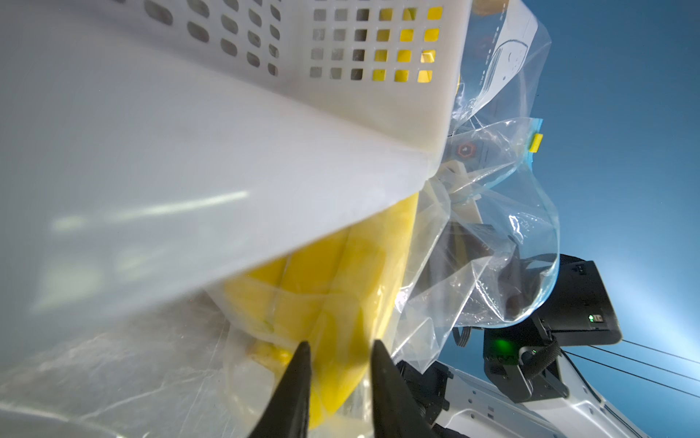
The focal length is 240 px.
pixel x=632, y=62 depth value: 43.0 cm
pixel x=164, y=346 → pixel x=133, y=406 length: 2.7 cm
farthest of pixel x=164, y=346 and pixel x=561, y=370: pixel x=561, y=370
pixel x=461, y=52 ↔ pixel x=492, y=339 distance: 28.0 cm
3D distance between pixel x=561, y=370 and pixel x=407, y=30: 36.4 cm
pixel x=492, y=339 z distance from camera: 28.0 cm
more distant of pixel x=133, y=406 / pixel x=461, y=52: pixel x=461, y=52
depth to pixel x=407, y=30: 14.3 cm
